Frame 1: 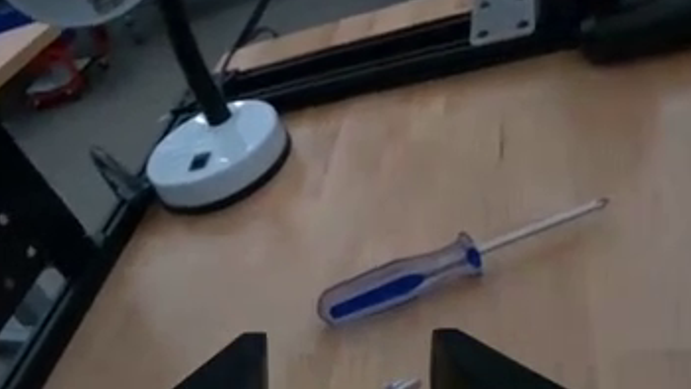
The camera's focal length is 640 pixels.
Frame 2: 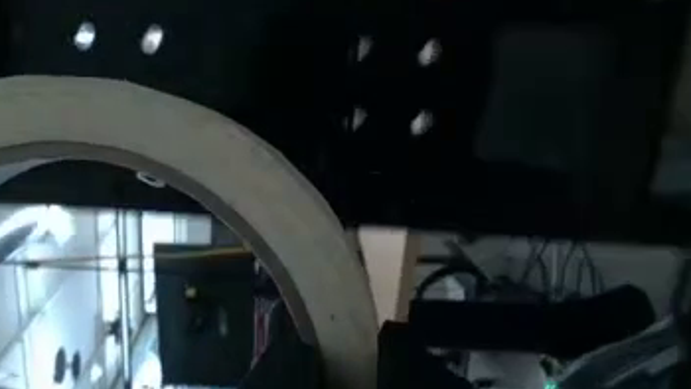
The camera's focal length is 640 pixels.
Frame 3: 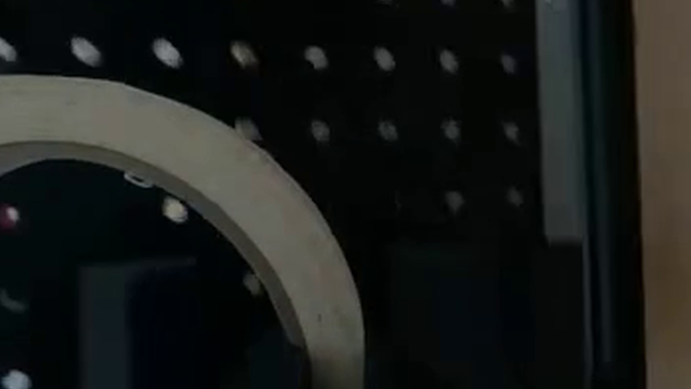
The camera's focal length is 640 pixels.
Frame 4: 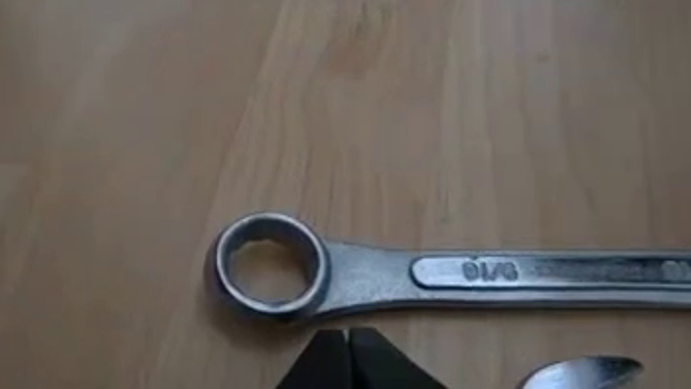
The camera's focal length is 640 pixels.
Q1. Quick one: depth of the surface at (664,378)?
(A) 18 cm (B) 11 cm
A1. (B) 11 cm

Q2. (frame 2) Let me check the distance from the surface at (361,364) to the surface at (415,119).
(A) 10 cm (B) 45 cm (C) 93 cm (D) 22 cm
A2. (D) 22 cm

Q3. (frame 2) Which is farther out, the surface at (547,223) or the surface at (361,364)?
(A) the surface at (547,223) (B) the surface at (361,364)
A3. (A) the surface at (547,223)

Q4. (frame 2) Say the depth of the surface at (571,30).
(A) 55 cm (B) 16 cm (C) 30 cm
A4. (C) 30 cm

